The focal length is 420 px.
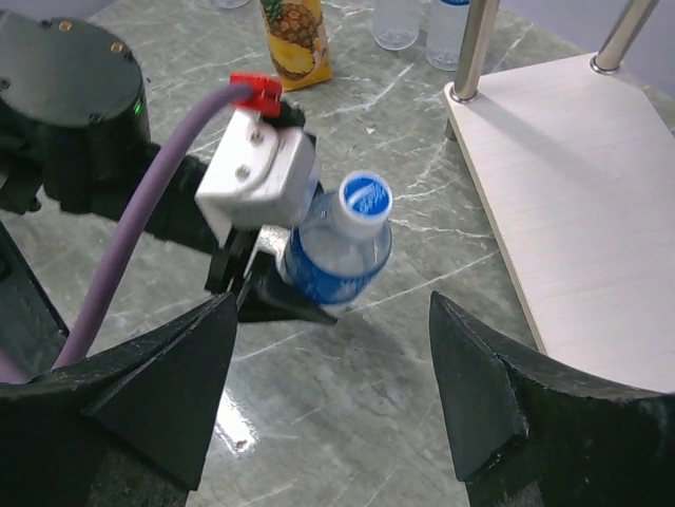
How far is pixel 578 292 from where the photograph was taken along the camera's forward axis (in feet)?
1.159

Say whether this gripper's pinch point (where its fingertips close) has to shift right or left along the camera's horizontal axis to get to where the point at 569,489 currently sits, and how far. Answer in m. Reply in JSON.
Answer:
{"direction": "right", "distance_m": 0.037}

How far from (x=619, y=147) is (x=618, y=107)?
0.052m

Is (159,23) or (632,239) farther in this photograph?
(159,23)

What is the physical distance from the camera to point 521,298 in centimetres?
36.4

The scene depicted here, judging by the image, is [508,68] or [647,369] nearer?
[647,369]

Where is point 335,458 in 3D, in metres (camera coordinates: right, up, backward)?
(-0.009, -0.188, -0.375)

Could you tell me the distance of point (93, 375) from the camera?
0.075 metres

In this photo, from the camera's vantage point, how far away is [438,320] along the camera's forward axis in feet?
0.430

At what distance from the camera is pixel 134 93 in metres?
0.183

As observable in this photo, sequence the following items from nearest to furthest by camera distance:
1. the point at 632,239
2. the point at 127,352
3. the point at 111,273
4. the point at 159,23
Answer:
1. the point at 127,352
2. the point at 111,273
3. the point at 632,239
4. the point at 159,23

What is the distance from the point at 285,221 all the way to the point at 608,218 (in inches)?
12.78

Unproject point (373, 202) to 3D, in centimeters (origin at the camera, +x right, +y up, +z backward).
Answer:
(1.5, 2.5, -21.4)

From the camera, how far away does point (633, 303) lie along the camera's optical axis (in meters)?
0.345

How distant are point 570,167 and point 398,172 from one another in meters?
0.182

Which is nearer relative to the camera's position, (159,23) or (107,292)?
(107,292)

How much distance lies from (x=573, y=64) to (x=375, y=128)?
0.756ft

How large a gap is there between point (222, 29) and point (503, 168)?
0.483 m

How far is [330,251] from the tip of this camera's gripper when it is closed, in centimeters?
9.4

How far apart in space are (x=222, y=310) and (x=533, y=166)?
369 mm

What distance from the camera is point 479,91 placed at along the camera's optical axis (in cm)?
45.0

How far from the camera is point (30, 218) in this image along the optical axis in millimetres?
517

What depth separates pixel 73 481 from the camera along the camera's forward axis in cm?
6.6

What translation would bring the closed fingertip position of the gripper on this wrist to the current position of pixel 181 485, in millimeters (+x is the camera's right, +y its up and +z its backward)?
(-35, -39, 47)

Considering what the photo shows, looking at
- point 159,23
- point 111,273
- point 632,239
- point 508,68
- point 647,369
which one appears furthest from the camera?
point 159,23

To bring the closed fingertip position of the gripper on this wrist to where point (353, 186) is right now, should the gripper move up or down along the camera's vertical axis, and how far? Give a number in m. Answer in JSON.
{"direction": "up", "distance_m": 0.052}

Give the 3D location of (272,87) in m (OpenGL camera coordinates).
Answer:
(-0.033, 0.074, -0.187)
